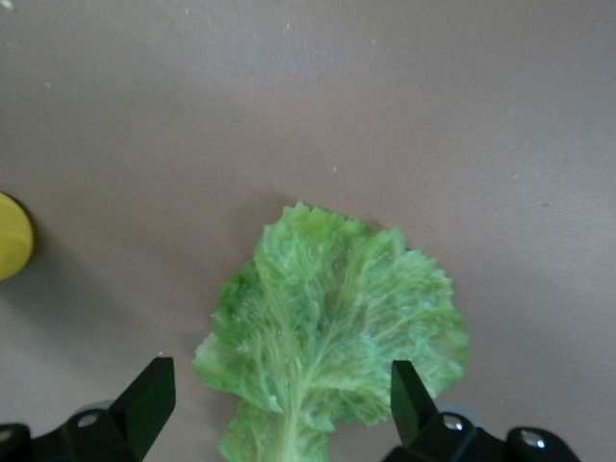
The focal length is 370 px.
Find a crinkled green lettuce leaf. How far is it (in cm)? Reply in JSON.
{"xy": [332, 300], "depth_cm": 15.9}
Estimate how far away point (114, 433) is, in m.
0.101
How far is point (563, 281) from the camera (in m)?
0.163
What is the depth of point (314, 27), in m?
0.152
